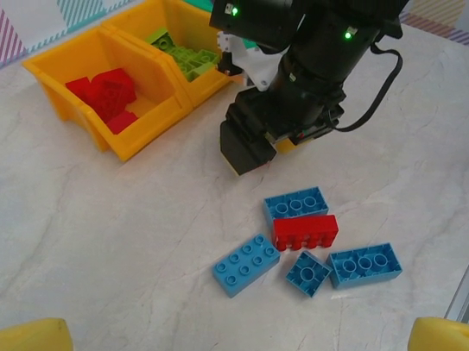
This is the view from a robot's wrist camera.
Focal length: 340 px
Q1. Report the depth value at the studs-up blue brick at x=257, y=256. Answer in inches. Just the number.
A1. 13.1

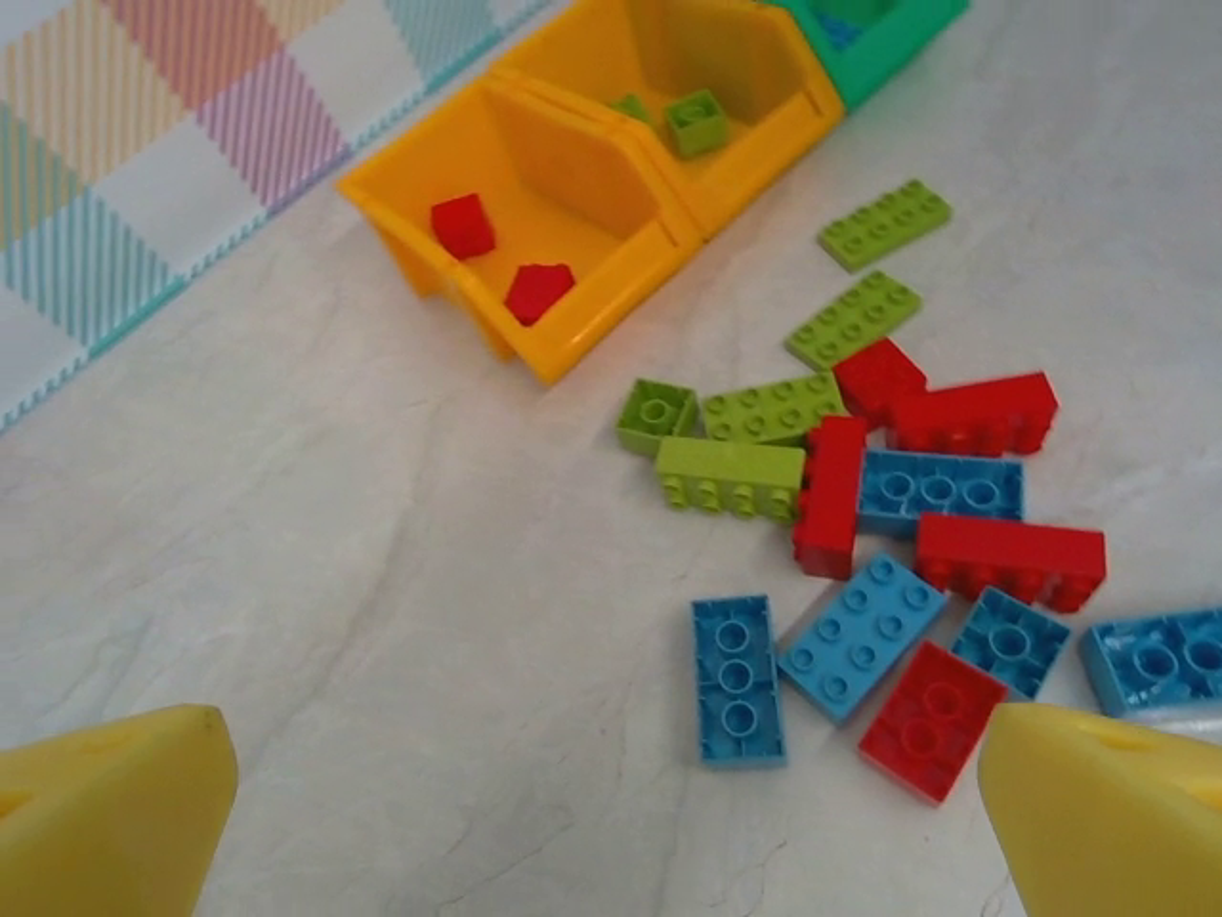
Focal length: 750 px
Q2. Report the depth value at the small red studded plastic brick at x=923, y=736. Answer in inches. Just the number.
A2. 10.3

